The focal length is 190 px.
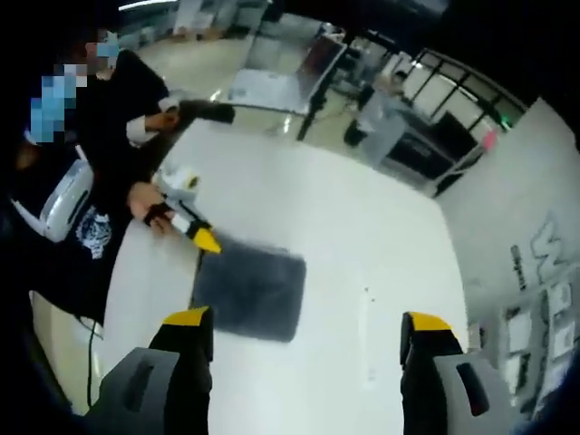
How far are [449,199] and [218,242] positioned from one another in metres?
3.141

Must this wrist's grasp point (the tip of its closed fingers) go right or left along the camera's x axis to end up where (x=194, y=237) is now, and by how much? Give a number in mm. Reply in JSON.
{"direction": "left", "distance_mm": 185}

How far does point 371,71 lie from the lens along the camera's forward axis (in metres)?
3.105

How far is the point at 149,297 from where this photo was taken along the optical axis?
0.876 feet

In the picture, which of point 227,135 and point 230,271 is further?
point 227,135

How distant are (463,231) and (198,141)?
3033mm

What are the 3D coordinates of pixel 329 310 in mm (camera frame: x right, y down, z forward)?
(60, 187, 394)

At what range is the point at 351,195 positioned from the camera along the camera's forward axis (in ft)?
1.978

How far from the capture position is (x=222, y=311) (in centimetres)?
27.5

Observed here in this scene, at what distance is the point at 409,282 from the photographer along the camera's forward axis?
519mm

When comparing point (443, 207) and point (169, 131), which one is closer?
point (169, 131)

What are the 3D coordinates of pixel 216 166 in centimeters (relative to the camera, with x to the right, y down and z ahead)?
(-23.3, -16.2, 46.8)

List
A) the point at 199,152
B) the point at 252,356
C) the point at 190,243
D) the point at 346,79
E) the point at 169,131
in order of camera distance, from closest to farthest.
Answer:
the point at 252,356 < the point at 190,243 < the point at 199,152 < the point at 169,131 < the point at 346,79

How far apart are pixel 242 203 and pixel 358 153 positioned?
7.457 ft

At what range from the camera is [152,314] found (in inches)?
10.04

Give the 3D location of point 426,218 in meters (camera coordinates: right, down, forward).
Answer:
(0.560, -0.032, 0.740)

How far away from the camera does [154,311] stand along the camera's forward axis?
0.259m

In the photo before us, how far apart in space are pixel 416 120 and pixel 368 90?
3.944 feet

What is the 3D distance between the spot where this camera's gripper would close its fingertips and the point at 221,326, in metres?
0.236

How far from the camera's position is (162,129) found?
57.6cm

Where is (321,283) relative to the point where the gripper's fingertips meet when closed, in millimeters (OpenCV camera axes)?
(32, 74, 293)

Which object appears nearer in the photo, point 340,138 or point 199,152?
point 199,152

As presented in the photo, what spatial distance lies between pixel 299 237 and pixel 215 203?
0.218 metres

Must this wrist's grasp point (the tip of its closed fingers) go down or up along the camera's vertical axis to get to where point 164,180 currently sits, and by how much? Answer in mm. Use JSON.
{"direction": "up", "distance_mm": 137}

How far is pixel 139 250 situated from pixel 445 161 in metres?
3.175

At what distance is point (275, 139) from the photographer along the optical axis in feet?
1.996

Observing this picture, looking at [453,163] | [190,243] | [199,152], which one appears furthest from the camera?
[453,163]
